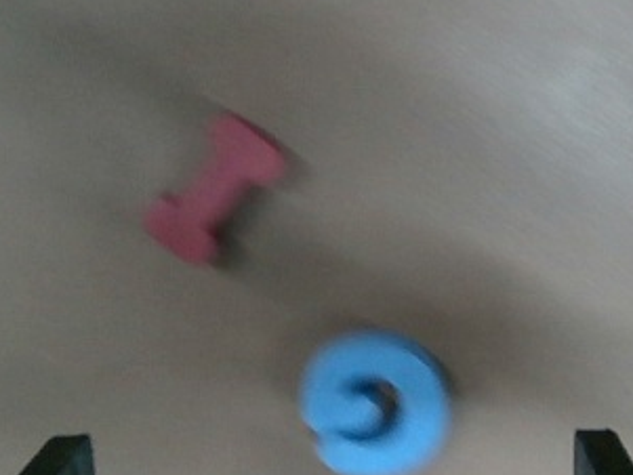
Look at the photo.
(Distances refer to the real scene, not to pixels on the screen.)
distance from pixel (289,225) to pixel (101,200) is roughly 4.2 cm
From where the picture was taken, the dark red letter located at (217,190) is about 18.0 cm away.
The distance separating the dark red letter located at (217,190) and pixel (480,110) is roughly 6.1 cm.
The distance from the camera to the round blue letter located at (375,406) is 19.0 cm.
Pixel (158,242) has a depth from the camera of 18.9 cm.
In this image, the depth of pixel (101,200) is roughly 18.8 cm.
